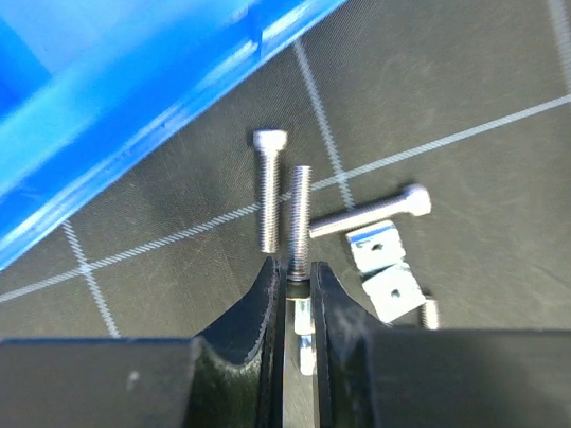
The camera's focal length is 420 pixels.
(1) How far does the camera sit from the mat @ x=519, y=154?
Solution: 0.168 meters from the camera.
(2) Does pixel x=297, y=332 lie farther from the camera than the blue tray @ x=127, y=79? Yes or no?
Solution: Yes.
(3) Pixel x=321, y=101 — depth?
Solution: I'd say 0.164 meters.
